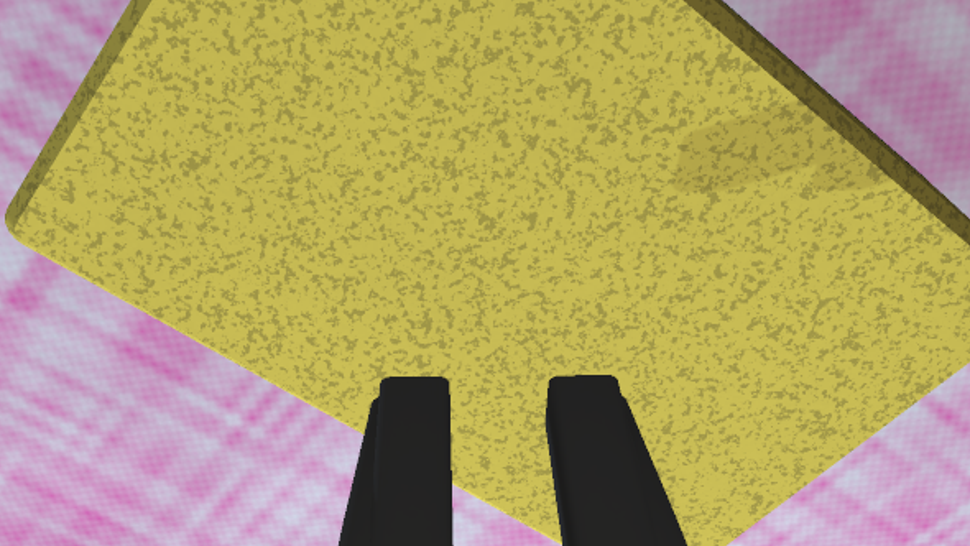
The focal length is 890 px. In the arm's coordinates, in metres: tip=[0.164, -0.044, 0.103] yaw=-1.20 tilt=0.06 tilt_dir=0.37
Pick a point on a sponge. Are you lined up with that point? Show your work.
Sponge: at (505, 180)
Going straight down, the gripper lands at: (484, 257)
Error right in the image ≈ 0.002 m
Error up in the image ≈ 0.011 m
Image right, in the arm's axes = (cos(yaw), sin(yaw)) = (cos(-1.20), sin(-1.20)) = (0.362, -0.932)
Image up, in the arm's axes = (-sin(yaw), cos(yaw)) = (0.932, 0.362)
Move = error right · image right + error up · image up = 0.002 · (0.362, -0.932) + 0.011 · (0.932, 0.362) = (0.011, 0.002) m
Goal = tip + move = (0.164, -0.044) + (0.011, 0.002) = (0.175, -0.042) m
Length of the move = √(0.011² + 0.002²) = 0.011 m
Lined up (within 0.02 m)? 0.011 < 0.02, so yes
